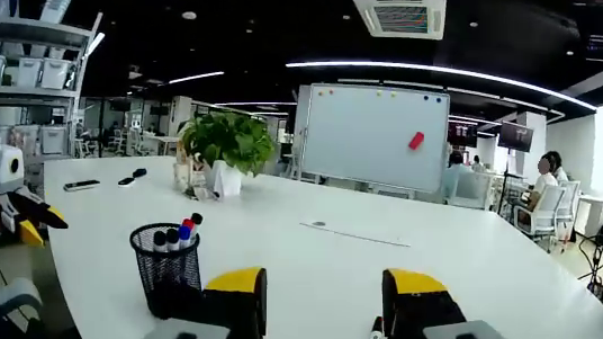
### Moving sideways, through which edge could the pen holder at (169, 274) leave the frame after the shorter trip: left or right?
Left.

### With the gripper at the image centre, which of its sides is more likely to bump the pen holder at (169, 274), left or right?
Left.

